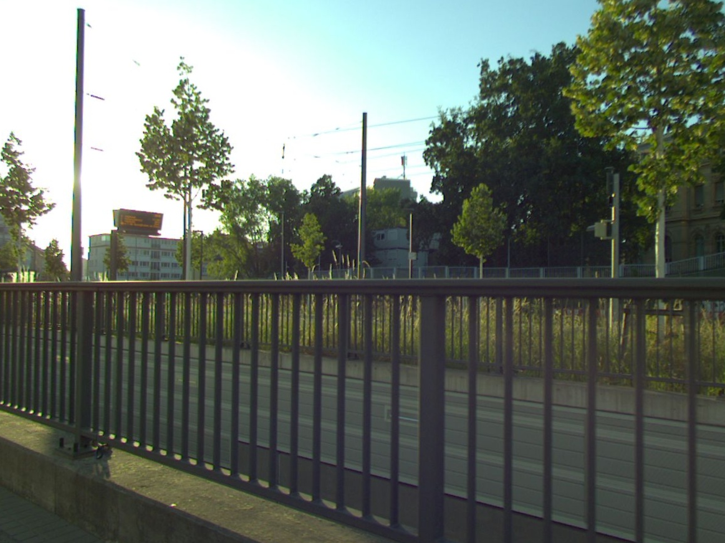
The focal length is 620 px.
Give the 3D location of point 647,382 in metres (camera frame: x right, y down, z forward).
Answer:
(3.48, 1.33, 7.79)

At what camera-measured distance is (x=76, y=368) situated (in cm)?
1394

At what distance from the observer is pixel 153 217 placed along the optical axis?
20.6m

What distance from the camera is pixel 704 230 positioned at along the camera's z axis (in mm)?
71101

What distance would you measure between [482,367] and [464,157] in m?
43.5

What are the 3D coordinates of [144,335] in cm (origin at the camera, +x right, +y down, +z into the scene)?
(-466, 134, 1308)

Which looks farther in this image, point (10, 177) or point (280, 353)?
point (10, 177)

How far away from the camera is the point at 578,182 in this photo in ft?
142

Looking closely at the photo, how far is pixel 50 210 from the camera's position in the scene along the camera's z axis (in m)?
21.2

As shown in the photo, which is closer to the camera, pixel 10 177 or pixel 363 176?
pixel 10 177

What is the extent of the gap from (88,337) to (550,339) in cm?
1011

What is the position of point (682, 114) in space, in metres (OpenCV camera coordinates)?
(3.85, -1.84, 7.69)

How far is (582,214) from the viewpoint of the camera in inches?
2012

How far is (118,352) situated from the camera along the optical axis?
509 inches

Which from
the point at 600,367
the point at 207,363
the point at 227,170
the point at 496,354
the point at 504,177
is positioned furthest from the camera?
the point at 504,177

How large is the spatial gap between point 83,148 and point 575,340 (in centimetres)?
1601

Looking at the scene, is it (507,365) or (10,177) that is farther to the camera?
(10,177)

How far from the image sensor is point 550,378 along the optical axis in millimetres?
8408

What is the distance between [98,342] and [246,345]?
4901 mm

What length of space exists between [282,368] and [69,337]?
7261 mm

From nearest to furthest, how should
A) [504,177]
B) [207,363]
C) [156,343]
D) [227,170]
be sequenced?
[207,363], [156,343], [227,170], [504,177]

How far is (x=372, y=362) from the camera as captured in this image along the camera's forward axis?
898 cm

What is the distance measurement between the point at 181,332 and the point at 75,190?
358 inches
